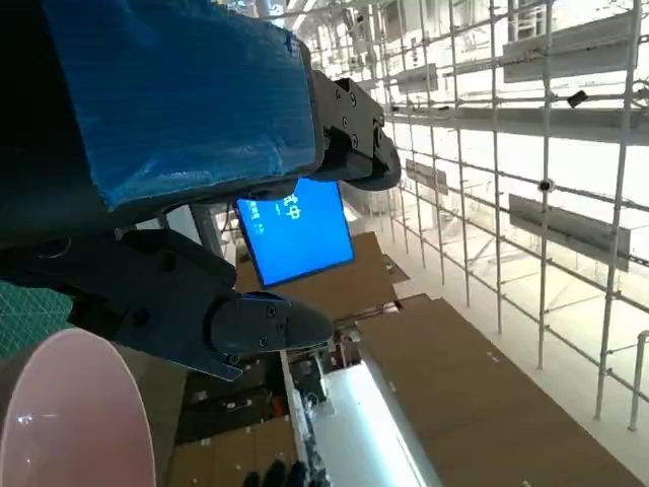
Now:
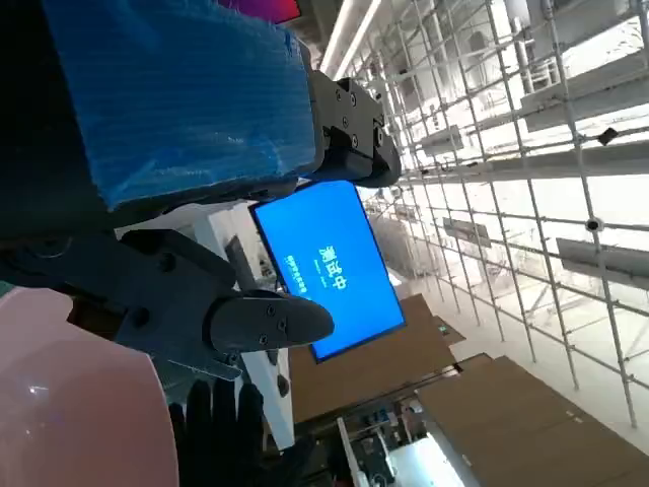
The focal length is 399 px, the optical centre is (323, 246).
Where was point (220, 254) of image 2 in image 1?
hidden
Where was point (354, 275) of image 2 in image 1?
[310, 208]
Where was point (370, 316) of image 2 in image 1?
[321, 249]
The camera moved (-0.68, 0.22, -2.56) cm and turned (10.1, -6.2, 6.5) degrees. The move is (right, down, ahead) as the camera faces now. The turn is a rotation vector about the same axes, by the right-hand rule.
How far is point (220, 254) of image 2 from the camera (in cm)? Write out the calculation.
Same point in image 1: hidden, so can't triangulate
Estimated depth: about 108.5 cm
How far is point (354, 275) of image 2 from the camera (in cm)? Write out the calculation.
Same point in image 1: (310, 208)
Lens distortion: small
With the camera's turn undone = (310, 208) rotated by (-10.1, 6.2, -6.5) degrees = (353, 278)
Disparity in y = 278 - 275 = 3 px, too small to triangulate
Estimated depth: about 131.9 cm
